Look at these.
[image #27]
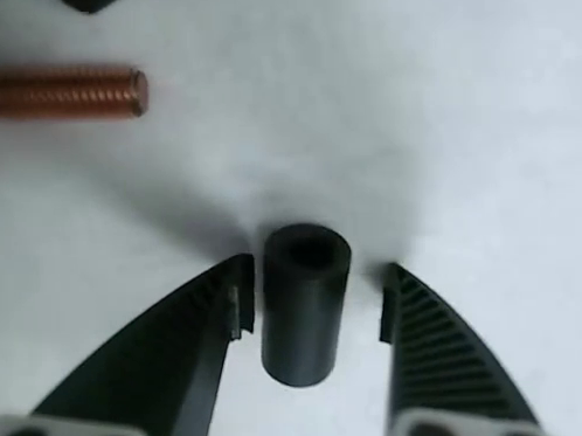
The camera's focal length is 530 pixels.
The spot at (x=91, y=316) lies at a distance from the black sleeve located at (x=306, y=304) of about 6cm.
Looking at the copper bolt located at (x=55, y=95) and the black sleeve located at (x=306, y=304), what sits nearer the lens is the copper bolt.
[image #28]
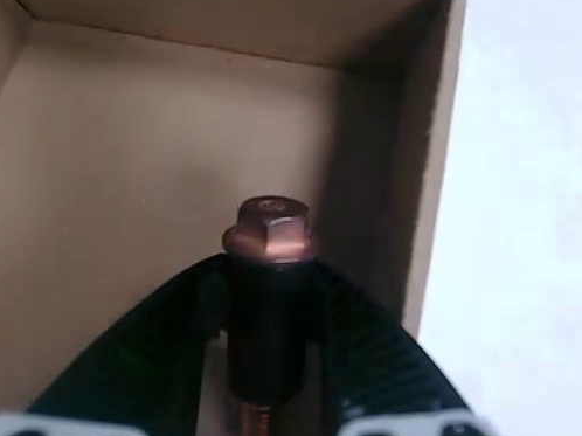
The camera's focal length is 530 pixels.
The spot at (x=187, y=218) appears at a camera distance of 19cm.
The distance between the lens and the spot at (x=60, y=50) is 21cm.
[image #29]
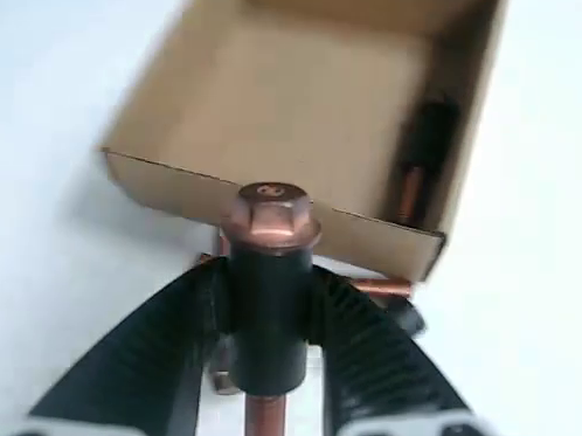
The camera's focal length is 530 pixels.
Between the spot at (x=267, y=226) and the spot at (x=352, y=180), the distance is 16cm.
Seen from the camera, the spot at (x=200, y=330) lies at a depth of 11cm.
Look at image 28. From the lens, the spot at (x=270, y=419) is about 14cm away.
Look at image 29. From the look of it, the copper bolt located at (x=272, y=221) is 12cm from the camera.
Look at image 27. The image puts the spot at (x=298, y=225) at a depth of 12cm.
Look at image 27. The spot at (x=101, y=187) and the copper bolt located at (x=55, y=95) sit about 3cm from each other.
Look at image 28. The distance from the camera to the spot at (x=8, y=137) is 20cm.
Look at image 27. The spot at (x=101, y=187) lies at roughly 11cm from the camera.
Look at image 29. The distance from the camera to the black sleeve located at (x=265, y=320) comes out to 13cm.
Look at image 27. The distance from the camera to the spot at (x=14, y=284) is 14cm.
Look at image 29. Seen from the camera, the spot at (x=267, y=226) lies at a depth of 12cm.
